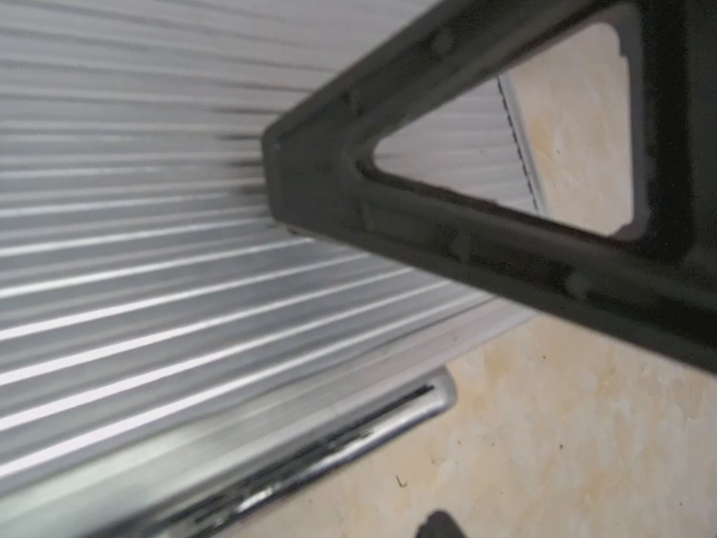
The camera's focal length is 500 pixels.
How far does the camera sit from the surface at (463, 339)?
1: 119 millimetres
2: 64 millimetres
=> 1
Length of the straight line joining the surface at (49, 278) and the surface at (463, 339)?
1: 86 millimetres
2: 153 millimetres
=> 1
Now determine: the surface at (365, 370) or the surface at (94, 472), which is farther from the camera?
1: the surface at (365, 370)
2: the surface at (94, 472)
=> 1
Estimate the distance between the camera and the surface at (2, 138).
1: 63 millimetres
2: 97 millimetres
=> 1
The surface at (648, 518) — depth?
1: 176 millimetres
2: 294 millimetres
=> 2
camera distance: the surface at (348, 357) less than the surface at (49, 278)?
1: Yes
2: No
=> 2
In the actual world, the surface at (365, 370) is how far from the surface at (648, 518)?
1: 506 millimetres
2: 265 millimetres
3: 138 millimetres
=> 2
Could you tell me how far apart the surface at (348, 357) and the surface at (2, 138) really are?
1: 44 millimetres
2: 150 millimetres
3: 66 millimetres
4: 100 millimetres
=> 3
